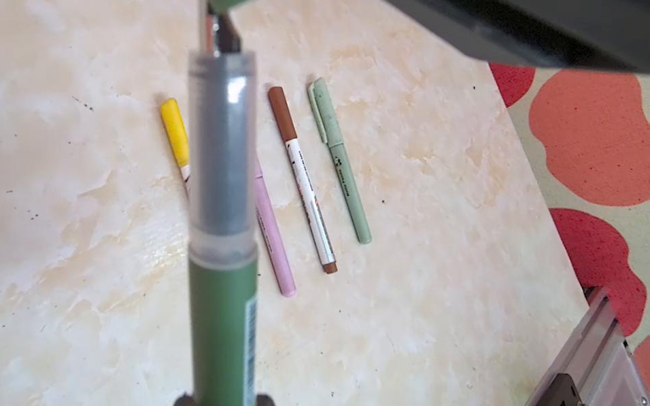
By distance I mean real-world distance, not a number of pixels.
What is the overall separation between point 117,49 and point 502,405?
458 mm

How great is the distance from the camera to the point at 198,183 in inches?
2.60

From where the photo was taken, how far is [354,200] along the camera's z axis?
0.401 meters

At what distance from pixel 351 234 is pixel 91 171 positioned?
221 mm

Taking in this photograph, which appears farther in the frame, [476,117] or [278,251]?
[476,117]

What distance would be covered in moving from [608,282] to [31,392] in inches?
29.78

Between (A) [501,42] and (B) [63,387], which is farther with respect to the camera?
(B) [63,387]

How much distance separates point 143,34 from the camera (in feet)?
0.948

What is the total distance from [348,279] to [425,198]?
15.0 cm

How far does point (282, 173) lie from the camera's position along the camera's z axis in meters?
0.357

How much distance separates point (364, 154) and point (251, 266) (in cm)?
37.2

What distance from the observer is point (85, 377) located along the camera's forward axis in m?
0.222

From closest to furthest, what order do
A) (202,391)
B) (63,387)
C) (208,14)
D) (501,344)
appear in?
(208,14) < (202,391) < (63,387) < (501,344)

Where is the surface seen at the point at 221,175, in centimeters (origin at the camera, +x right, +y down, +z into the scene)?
(-1.5, -0.4, 6.5)

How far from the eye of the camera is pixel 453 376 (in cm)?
45.3

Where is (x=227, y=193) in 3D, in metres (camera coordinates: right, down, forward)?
(-0.015, -0.001, 0.066)

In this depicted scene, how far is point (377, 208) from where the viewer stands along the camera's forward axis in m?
0.434

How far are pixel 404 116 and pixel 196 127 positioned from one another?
0.456 meters

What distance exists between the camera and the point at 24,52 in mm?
227

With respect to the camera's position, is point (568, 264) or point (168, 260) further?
point (568, 264)

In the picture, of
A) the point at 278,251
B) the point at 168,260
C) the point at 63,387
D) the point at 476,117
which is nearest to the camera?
the point at 63,387

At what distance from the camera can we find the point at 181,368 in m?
0.263

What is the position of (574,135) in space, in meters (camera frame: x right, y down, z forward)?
(0.333, -0.093, 0.724)
